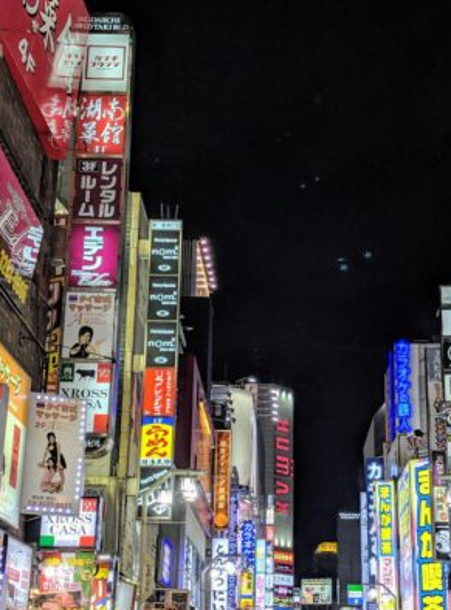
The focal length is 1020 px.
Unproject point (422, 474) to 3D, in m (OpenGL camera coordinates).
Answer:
(9.07, -7.78, -46.27)

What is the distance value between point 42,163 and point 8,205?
144 inches

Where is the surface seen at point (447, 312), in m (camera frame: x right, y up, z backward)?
(7.90, -0.29, -36.11)

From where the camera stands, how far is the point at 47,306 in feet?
73.7

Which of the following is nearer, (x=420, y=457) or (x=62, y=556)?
(x=62, y=556)

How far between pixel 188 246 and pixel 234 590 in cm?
2621

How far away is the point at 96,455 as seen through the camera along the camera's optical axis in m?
27.0

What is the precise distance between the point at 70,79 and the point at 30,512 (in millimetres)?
9641

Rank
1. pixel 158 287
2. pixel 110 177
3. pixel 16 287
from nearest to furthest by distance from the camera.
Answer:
pixel 16 287
pixel 110 177
pixel 158 287

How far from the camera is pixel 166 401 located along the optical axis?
110 feet

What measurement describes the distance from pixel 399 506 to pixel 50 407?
38.2 meters

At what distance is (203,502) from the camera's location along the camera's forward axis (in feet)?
201

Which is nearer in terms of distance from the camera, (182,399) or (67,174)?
(67,174)

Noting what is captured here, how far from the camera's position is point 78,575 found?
75.3ft

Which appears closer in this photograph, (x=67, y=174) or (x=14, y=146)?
(x=14, y=146)

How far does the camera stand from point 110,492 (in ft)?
102

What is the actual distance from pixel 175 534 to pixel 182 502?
2046 mm

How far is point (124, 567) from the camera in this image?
32.3 metres

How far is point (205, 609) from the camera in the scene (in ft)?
209

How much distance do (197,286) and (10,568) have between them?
58.8 meters

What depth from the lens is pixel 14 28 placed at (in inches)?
747

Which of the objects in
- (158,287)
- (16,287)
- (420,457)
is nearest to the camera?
(16,287)

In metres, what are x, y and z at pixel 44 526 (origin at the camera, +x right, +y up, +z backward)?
(-4.01, -4.91, -22.41)
